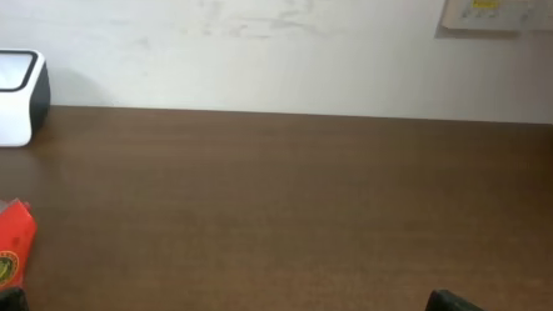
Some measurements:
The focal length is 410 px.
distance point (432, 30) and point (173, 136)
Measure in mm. 393 millimeters
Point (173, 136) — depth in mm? 530 millimeters
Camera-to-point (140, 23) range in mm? 542 millimeters
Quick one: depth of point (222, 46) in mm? 575 millimeters
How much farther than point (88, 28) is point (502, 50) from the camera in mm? 100 millimeters
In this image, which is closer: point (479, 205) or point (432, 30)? Point (479, 205)
